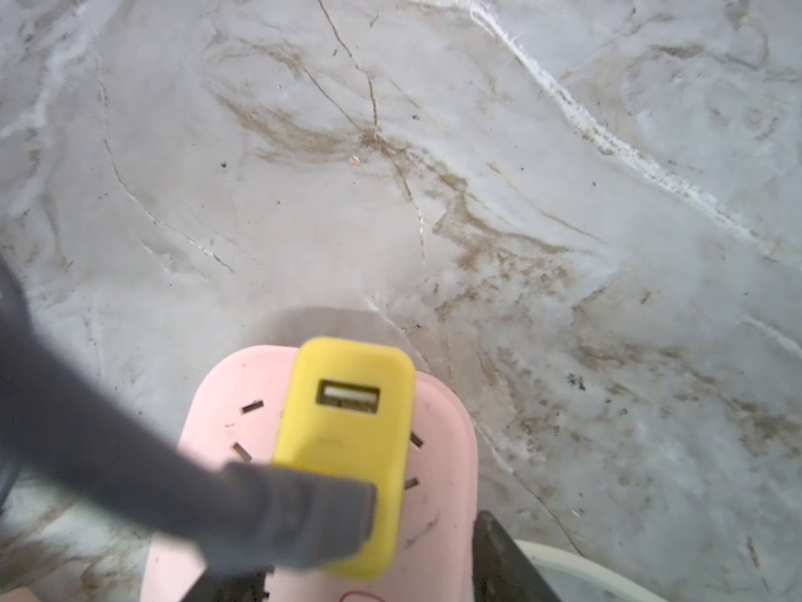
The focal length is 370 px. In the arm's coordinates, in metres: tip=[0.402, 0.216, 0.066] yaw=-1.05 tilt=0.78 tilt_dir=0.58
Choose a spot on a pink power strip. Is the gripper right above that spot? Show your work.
Pink power strip: pixel (221, 429)
Where the gripper would land: (372, 533)
Offset right in the picture ≈ -0.050 m
Offset up in the picture ≈ 0.024 m
Picture right, in the arm's axes = (cos(yaw), sin(yaw)) = (cos(-1.05), sin(-1.05)) = (0.498, -0.867)
Picture up, in the arm's axes = (-sin(yaw), cos(yaw)) = (0.867, 0.498)
Move = offset right * picture right + offset up * picture up = -0.050 * (0.498, -0.867) + 0.024 * (0.867, 0.498) = (-0.004, 0.055) m
Goal = tip + move = (0.402, 0.216) + (-0.004, 0.055) = (0.398, 0.271) m
Length of the move = sqrt((-0.004)^2 + 0.055^2) = 0.055 m
Lined up (within 0.02 m)? 0.055 >= 0.02, so no
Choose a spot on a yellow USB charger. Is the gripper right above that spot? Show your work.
Yellow USB charger: pixel (346, 440)
Where the gripper would land: (372, 533)
Offset right in the picture ≈ -0.003 m
Offset up in the picture ≈ 0.020 m
Picture right, in the arm's axes = (cos(yaw), sin(yaw)) = (cos(-1.05), sin(-1.05)) = (0.498, -0.867)
Picture up, in the arm's axes = (-sin(yaw), cos(yaw)) = (0.867, 0.498)
Move = offset right * picture right + offset up * picture up = -0.003 * (0.498, -0.867) + 0.020 * (0.867, 0.498) = (0.016, 0.013) m
Goal = tip + move = (0.402, 0.216) + (0.016, 0.013) = (0.418, 0.229) m
Length of the move = sqrt(0.016^2 + 0.013^2) = 0.021 m
Lined up (within 0.02 m)? 0.021 >= 0.02, so no
